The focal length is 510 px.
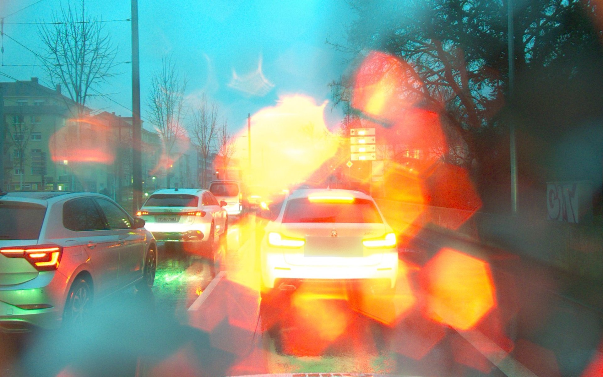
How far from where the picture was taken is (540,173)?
15886 millimetres

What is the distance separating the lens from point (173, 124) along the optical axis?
2381cm

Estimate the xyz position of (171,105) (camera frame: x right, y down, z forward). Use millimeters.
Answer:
(-6346, -3594, 23867)

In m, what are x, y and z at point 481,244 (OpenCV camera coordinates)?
(4.40, 1.41, 12.74)

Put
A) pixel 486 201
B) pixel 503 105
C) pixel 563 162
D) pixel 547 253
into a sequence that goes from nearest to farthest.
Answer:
pixel 547 253 < pixel 563 162 < pixel 503 105 < pixel 486 201

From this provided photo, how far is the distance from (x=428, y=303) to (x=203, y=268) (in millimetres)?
7103

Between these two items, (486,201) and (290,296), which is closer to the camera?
(290,296)

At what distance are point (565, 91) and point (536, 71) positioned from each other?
101 inches

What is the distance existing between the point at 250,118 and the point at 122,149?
15400mm

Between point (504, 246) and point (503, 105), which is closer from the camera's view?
point (504, 246)

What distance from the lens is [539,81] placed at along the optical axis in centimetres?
1365

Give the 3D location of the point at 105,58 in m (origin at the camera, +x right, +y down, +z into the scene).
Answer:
(-5.60, -3.36, 14.15)

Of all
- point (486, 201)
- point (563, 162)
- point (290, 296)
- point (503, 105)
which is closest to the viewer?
point (290, 296)

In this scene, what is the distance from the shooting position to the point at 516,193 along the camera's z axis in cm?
1228

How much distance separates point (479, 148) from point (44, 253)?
529 inches

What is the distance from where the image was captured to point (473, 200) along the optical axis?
59.1 ft

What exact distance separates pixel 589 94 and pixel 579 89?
883mm

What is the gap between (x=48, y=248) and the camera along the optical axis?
458cm

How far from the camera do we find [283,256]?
19.9 ft

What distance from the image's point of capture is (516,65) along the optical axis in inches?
483

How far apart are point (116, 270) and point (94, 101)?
31.6ft

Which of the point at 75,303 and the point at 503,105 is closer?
the point at 75,303

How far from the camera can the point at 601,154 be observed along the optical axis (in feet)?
30.6
